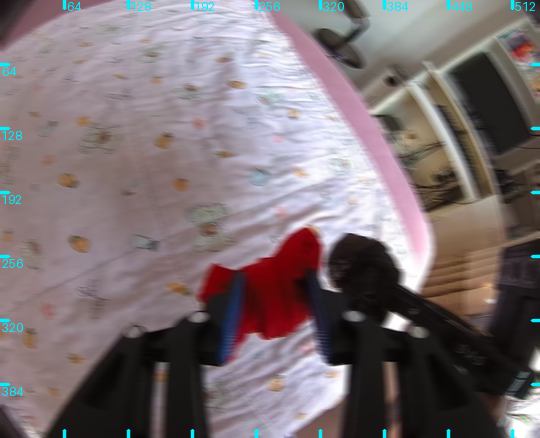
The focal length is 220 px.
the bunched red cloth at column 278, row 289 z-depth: 11.6 cm
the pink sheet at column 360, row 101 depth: 49.2 cm
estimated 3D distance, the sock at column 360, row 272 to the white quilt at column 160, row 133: 25.8 cm
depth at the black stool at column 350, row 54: 100.5 cm
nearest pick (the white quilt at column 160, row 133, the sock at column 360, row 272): The sock
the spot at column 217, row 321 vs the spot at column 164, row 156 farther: The spot at column 164, row 156
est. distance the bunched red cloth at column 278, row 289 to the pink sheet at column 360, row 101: 57.0 cm
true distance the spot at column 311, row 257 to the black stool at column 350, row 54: 144.1 cm
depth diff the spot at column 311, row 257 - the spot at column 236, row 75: -15.8 cm
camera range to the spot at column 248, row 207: 25.0 cm
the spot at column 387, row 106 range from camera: 95.6 cm
